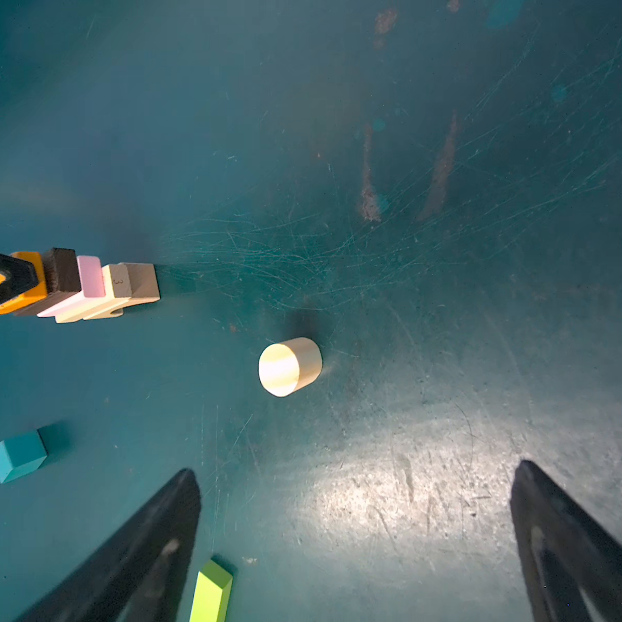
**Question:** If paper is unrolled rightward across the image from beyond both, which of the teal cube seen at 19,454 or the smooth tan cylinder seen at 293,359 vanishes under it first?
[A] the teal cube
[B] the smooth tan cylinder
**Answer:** A

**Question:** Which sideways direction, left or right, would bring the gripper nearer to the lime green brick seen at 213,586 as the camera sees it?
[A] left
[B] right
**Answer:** A

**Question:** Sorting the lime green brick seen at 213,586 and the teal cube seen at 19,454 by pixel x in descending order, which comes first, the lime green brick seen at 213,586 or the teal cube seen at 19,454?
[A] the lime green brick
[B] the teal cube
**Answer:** A

